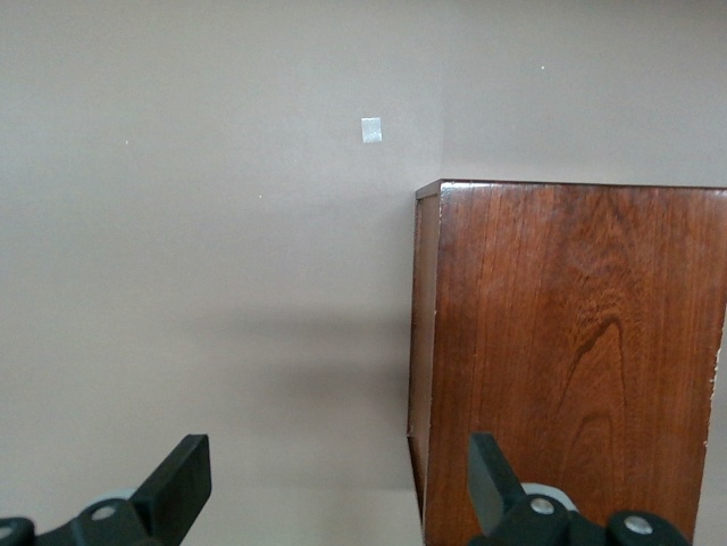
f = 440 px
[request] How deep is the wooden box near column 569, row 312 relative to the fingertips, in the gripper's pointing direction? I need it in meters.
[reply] The wooden box near column 569, row 312: 0.218 m.
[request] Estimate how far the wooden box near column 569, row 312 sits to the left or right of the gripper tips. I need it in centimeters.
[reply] Roughly 18.6 cm to the right.
